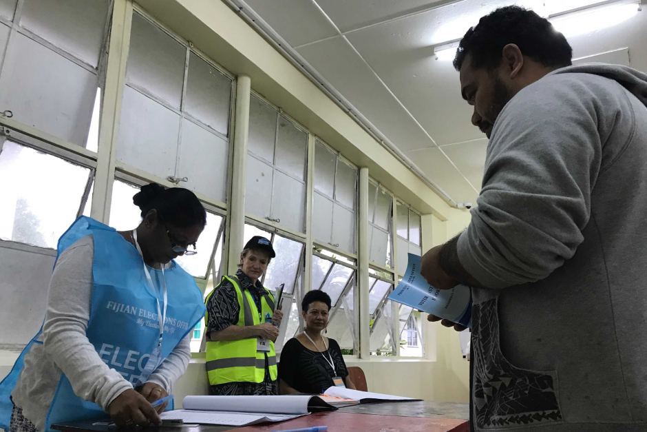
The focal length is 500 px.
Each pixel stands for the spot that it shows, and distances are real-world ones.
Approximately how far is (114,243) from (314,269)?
3.53 m

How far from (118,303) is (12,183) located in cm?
128

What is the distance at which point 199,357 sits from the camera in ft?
11.0

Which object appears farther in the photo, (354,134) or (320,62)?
(354,134)

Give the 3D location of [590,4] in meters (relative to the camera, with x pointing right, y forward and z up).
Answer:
(1.96, 3.68, 1.55)

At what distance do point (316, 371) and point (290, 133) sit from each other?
7.38 ft

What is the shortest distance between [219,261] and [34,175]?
4.79ft

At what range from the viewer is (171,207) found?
167cm

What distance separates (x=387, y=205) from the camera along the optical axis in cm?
687

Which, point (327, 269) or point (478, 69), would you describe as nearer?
point (478, 69)

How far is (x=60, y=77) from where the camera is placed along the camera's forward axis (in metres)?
2.60

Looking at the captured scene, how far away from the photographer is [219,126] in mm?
3811

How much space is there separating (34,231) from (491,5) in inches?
131

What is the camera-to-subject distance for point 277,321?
3363 millimetres

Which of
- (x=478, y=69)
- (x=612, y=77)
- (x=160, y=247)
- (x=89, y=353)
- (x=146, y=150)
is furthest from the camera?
(x=146, y=150)

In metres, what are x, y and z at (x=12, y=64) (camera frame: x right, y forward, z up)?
(-1.45, 2.35, 0.71)

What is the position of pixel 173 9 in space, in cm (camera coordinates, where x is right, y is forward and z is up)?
(-96, 321, 132)

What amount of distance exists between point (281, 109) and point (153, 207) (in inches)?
118

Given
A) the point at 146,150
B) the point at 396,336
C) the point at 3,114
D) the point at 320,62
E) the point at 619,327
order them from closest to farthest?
1. the point at 619,327
2. the point at 3,114
3. the point at 146,150
4. the point at 320,62
5. the point at 396,336

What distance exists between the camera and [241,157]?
379 cm

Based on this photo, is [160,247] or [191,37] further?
[191,37]

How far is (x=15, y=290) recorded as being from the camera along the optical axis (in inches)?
89.2

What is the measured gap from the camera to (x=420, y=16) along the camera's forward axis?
3822 millimetres
